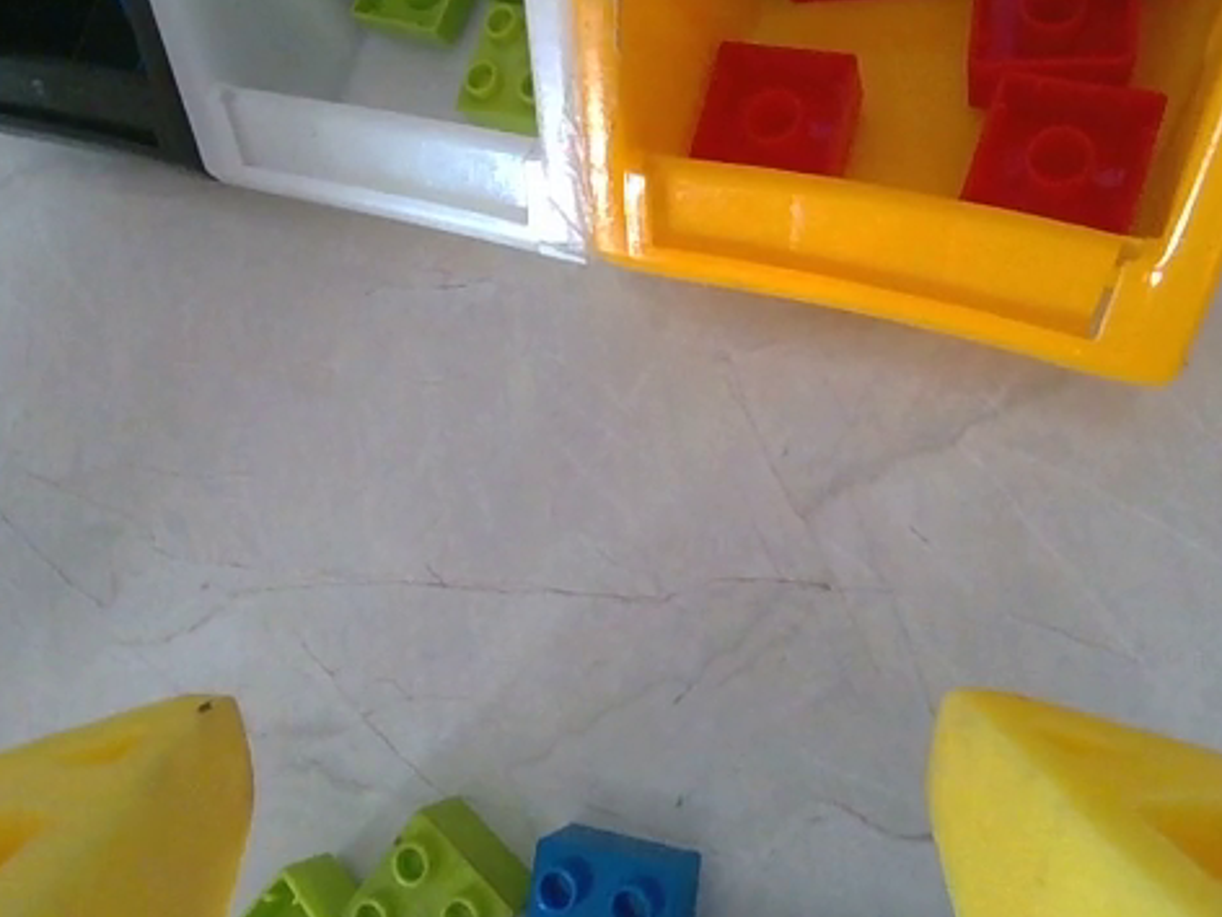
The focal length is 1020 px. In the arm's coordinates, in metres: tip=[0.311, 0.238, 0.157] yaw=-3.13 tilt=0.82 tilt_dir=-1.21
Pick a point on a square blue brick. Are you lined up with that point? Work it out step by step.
Square blue brick: pixel (614, 897)
Going straight down, the gripper lands at: (813, 702)
Offset right in the picture ≈ -0.039 m
Offset up in the picture ≈ -0.038 m
Picture right, in the arm's axes = (cos(yaw), sin(yaw)) = (cos(-3.13), sin(-3.13)) = (-1.000, -0.012)
Picture up, in the arm's axes = (-sin(yaw), cos(yaw)) = (0.012, -1.000)
Move = offset right × picture right + offset up × picture up = -0.039 × (-1.000, -0.012) + (-0.038) × (0.012, -1.000) = (0.039, 0.038) m
Goal = tip + move = (0.311, 0.238) + (0.039, 0.038) = (0.350, 0.276) m
Length of the move = √(0.039² + 0.038²) = 0.054 m
Lined up (within 0.02 m)? 0.054 ≥ 0.02, so no
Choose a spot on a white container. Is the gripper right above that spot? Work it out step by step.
White container: pixel (314, 107)
Going straight down, the gripper lands at: (813, 702)
Offset right in the picture ≈ -0.102 m
Offset up in the picture ≈ 0.141 m
Picture right, in the arm's axes = (cos(yaw), sin(yaw)) = (cos(-3.13), sin(-3.13)) = (-1.000, -0.012)
Picture up, in the arm's axes = (-sin(yaw), cos(yaw)) = (0.012, -1.000)
Move = offset right × picture right + offset up × picture up = -0.102 × (-1.000, -0.012) + 0.141 × (0.012, -1.000) = (0.104, -0.140) m
Goal = tip + move = (0.311, 0.238) + (0.104, -0.140) = (0.415, 0.098) m
Length of the move = √(0.104² + (-0.140)²) = 0.174 m
Lined up (within 0.02 m)? 0.174 ≥ 0.02, so no
